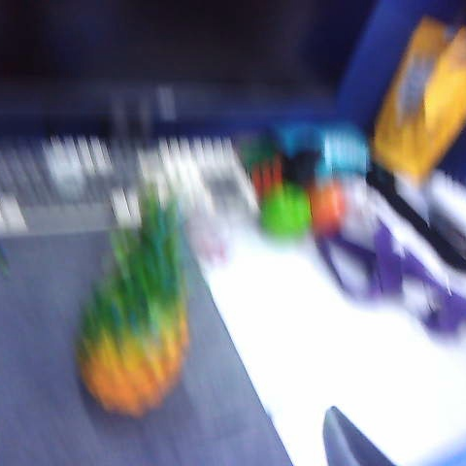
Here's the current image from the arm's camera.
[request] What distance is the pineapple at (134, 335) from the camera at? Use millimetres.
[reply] Roughly 369 mm from the viewpoint.
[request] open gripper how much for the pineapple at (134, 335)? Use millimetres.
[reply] It's about 85 mm across.
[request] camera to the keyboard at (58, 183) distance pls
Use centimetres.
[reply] Somewhere near 62.2 cm.
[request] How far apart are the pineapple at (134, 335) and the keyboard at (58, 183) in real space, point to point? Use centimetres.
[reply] Best guess: 33.0 cm.
